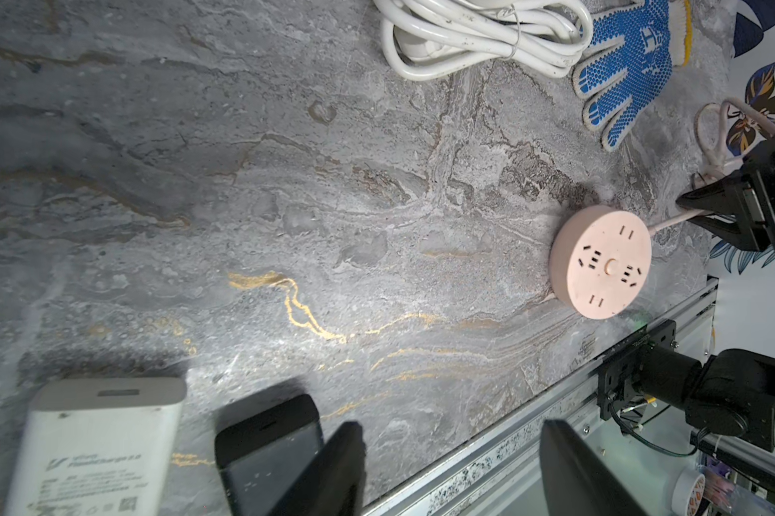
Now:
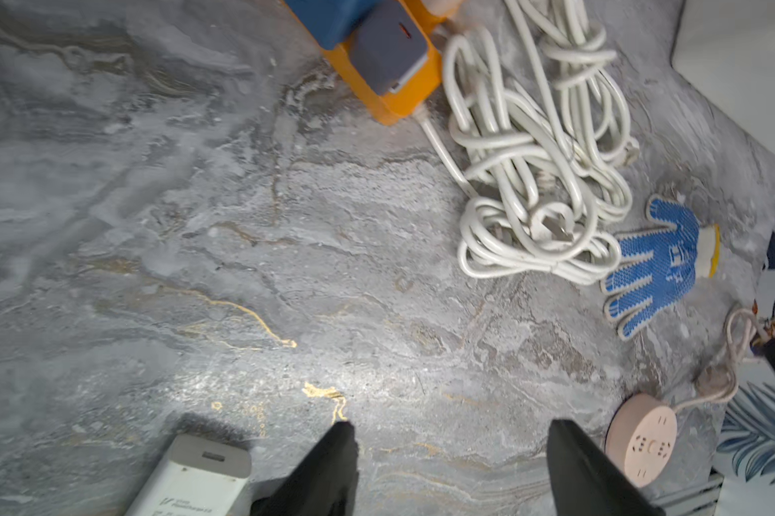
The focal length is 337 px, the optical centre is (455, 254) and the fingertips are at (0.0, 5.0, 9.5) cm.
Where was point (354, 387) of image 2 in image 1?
[303, 265]
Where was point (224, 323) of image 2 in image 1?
[46, 208]
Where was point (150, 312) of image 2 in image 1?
out of view
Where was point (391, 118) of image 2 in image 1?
out of view
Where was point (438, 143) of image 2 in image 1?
out of view
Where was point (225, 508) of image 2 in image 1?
[163, 446]
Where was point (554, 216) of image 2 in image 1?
out of view
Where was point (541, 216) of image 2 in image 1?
out of view
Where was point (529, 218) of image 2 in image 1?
out of view
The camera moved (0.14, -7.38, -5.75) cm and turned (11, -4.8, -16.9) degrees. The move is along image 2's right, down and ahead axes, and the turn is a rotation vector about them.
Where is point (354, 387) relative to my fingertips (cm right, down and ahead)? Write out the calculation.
Same point in image 1: (303, 265)
Lens distortion: small, but non-square pixels can throw off triangulation
Estimated depth ≈ 25.1 cm
Right of the camera ≈ -7.5 cm
Down from the camera ≈ 9.3 cm
From the fingertips = (right, down, depth) - fingertips = (-7.5, 9.3, 25.1) - (0.0, 5.0, 9.5) = (-7.5, 4.3, 15.6) cm
Would closing now pinch that exact spot? no
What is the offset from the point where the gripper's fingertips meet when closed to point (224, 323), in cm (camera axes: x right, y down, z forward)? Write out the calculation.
Same point in image 1: (46, 208)
Lens distortion: small
With the camera's turn undone = (46, 208) rotated by (-11, 4.8, 16.9) degrees = (140, 174)
Parallax in y = 174 - 323 = -149 px
Pixels from centre = 174 - 254 = -80 px
Depth = (focal length * move down - pixels from centre * move ahead) / parallax = (337 * (-7.38) - (-80) * (-5.75)) / (-149) = (-2487.06 - 460) / (-149) = -2947.06 / (-149) = 19.8 cm
Right of the camera ≈ -13.6 cm
Down from the camera ≈ 3.8 cm
From the fingertips = (right, down, depth) - fingertips = (-13.6, 3.8, 19.8) - (0.0, 5.0, 9.5) = (-13.6, -1.2, 10.3) cm
Would closing now pinch that exact spot? no
